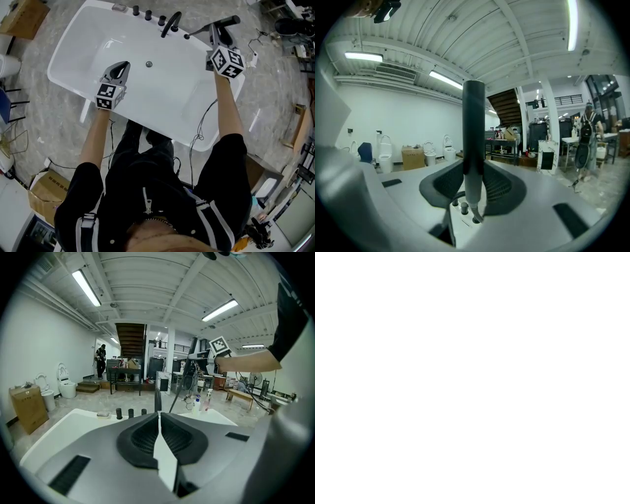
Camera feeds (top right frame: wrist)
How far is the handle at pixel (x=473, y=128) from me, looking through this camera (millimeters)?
92 mm.
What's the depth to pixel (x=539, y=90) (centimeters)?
502.7 cm.
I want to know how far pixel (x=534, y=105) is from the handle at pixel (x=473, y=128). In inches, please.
328.4 in.
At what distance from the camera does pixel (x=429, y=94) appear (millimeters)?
2327 mm.
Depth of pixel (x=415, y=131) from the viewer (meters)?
2.137 m.
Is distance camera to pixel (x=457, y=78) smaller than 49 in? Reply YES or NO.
NO.
